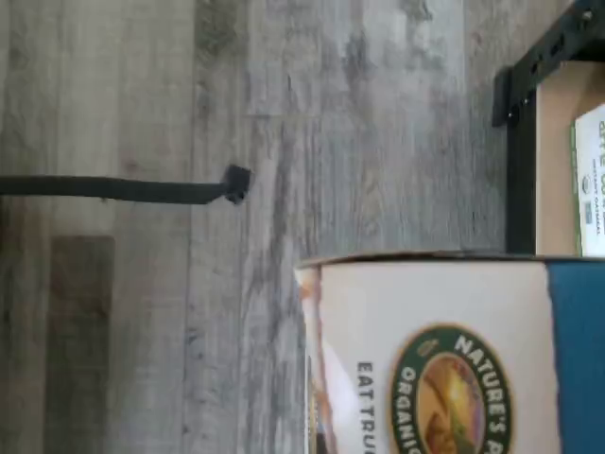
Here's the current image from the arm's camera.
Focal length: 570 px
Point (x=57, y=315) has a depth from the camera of fifty centimetres.
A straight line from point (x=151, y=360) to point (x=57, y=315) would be nine centimetres long.
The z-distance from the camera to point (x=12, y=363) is fifty centimetres.
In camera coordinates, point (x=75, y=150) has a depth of fifty-two centimetres.
